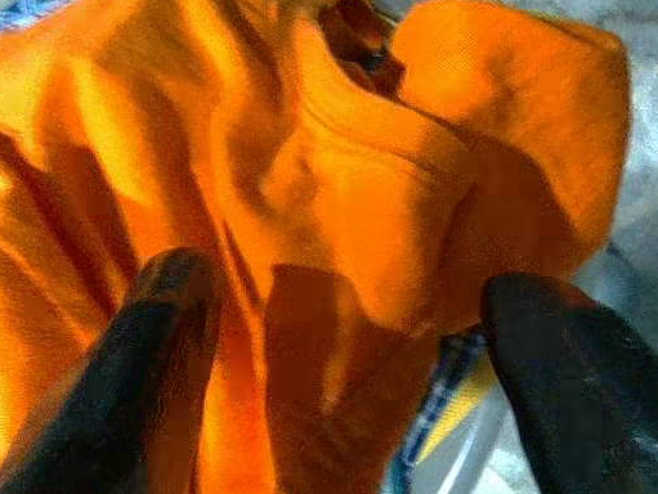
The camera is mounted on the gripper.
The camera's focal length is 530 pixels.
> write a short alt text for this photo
dark gripper fingers over crumpled orange cloth
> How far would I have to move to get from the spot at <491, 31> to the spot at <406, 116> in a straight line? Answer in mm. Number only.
28
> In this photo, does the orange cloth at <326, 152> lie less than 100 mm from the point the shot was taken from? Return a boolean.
False
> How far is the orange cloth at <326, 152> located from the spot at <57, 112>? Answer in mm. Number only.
71
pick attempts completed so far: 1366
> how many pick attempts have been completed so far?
1366 pick attempts have been completed so far.
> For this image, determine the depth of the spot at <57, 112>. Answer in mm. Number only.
131
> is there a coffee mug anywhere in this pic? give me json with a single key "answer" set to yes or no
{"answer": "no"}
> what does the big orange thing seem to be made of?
it looks like it's made of soft woven or knitted fabric.
